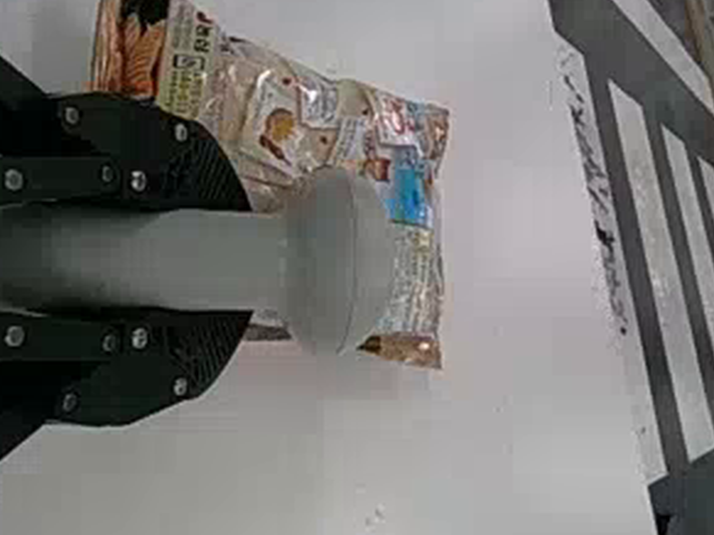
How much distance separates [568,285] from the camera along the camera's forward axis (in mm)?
520

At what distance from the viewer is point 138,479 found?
238mm

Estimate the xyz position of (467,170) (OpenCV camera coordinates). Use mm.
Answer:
(96, -84, 451)

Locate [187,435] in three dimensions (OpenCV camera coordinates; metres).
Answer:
(-0.076, 0.077, 0.254)

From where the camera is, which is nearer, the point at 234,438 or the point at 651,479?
the point at 234,438

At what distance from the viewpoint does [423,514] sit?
0.329 metres

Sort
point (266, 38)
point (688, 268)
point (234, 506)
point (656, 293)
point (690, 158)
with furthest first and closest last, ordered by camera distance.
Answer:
point (690, 158), point (688, 268), point (656, 293), point (266, 38), point (234, 506)

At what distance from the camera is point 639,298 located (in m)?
2.628

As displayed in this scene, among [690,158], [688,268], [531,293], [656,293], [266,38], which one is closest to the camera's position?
[266,38]

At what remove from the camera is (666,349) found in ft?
8.883

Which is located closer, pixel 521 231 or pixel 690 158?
pixel 521 231

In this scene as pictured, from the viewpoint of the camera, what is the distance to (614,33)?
344.1 centimetres

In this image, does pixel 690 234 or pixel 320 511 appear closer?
pixel 320 511

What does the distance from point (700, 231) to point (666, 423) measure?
1975mm

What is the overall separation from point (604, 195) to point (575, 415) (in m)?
2.471

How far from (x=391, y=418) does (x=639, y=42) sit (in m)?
4.476

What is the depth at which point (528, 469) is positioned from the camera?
410 millimetres

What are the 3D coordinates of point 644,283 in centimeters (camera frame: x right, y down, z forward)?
(155.1, 8.8, 273.2)

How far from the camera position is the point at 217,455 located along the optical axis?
0.258 meters

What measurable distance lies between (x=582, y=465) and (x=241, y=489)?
0.333 metres

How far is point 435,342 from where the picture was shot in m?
0.325

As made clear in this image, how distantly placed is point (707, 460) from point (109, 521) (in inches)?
133.54

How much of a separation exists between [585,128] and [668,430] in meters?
1.581
